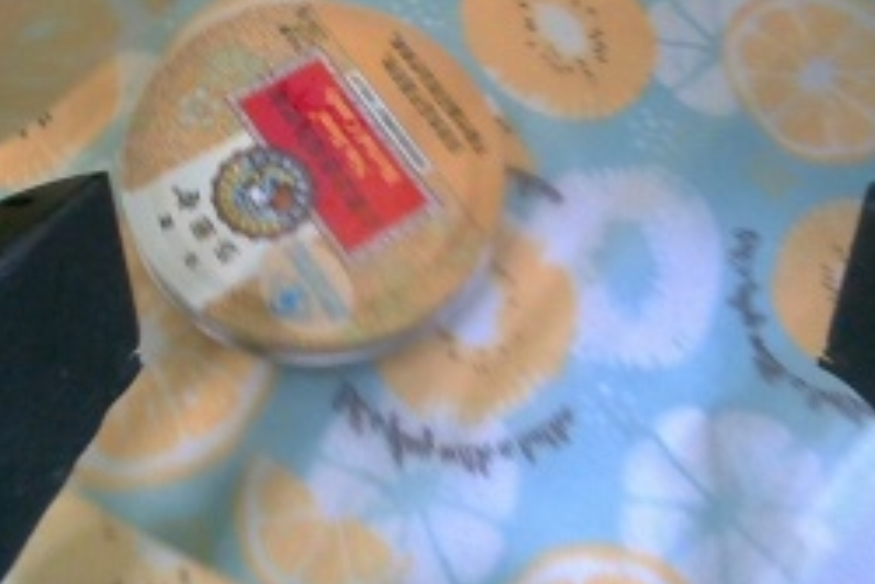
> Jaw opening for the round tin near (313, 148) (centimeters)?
~6.9 cm
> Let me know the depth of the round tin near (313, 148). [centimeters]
~14.0 cm
